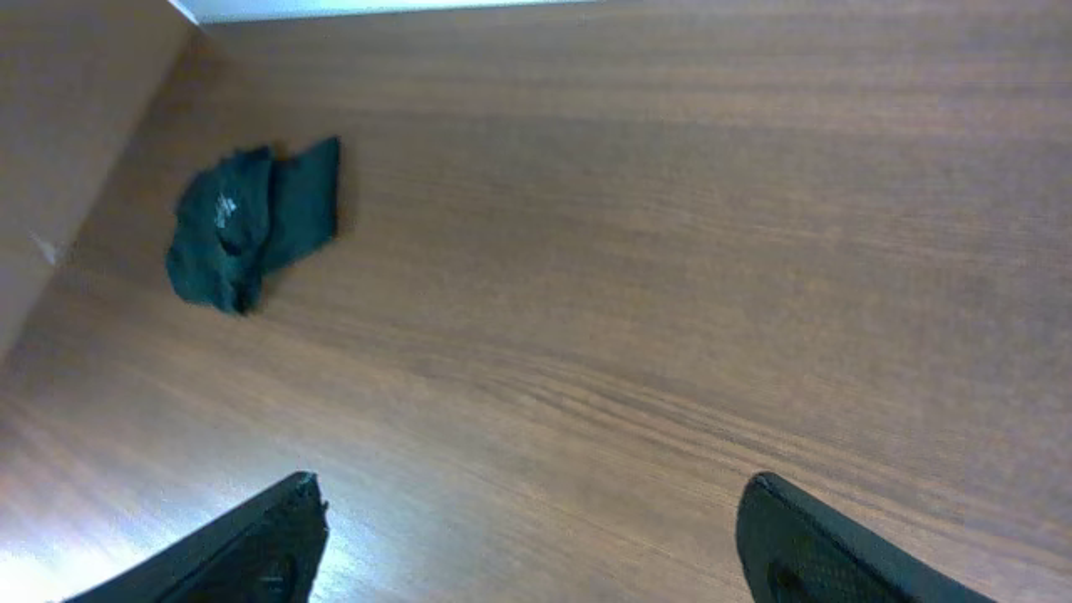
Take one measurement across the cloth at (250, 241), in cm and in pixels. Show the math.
Physical span ≈ 18.9 cm
Endpoints: (248, 310), (255, 149)
Span in pixels = √((255 − 248)² + (310 − 149)²) = 161 px
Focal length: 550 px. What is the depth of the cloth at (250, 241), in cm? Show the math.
Distance = focal length × physical span / span in pixels = 550 × 18.9 / 161 = 64.6 cm
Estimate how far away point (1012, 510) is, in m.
0.313
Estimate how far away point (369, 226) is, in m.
0.578
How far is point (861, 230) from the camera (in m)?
0.399
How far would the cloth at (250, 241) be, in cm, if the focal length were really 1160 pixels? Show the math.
Distance = focal length × physical span / span in pixels = 1160 × 18.9 / 161 = 136.2 cm
